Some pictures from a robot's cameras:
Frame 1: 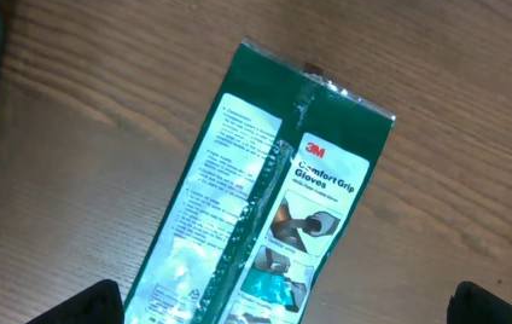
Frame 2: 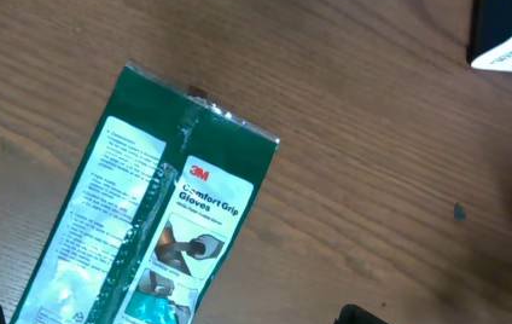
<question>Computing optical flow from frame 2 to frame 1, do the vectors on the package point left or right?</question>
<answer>Right</answer>
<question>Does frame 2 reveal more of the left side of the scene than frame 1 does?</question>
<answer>No</answer>
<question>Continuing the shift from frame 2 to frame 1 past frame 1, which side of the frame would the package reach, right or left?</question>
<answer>Right</answer>
